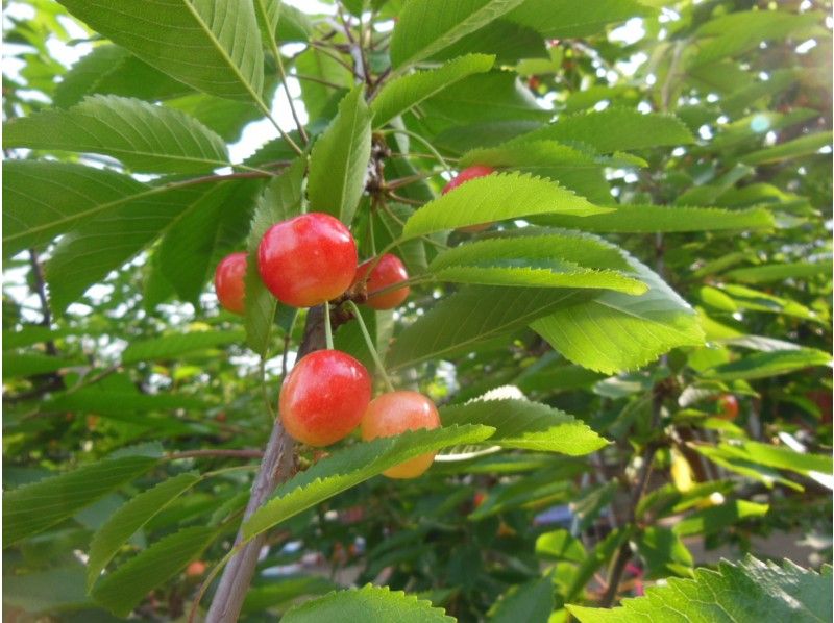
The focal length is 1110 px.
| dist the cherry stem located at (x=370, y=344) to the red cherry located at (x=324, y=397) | 1 in |
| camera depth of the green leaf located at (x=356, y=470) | 9 in |
